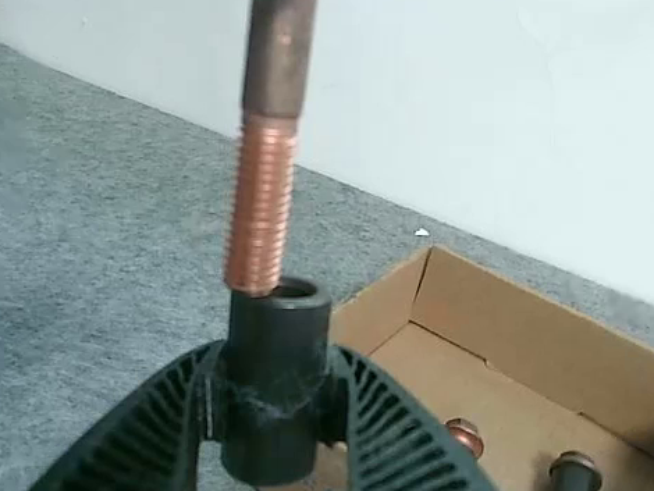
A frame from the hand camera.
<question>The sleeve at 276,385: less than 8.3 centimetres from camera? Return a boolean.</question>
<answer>false</answer>
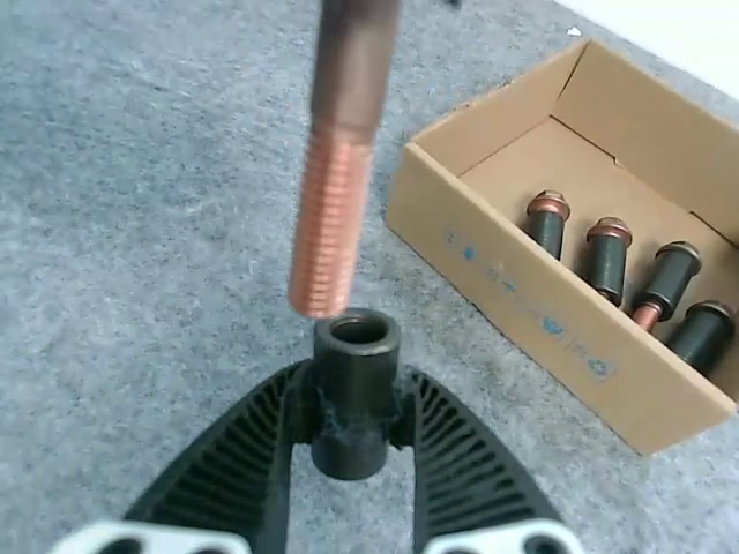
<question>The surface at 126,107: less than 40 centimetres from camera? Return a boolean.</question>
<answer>true</answer>
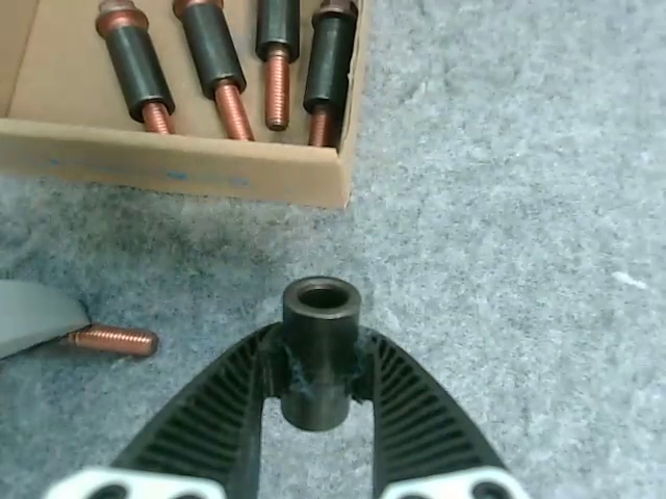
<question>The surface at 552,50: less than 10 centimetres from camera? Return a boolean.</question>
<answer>false</answer>
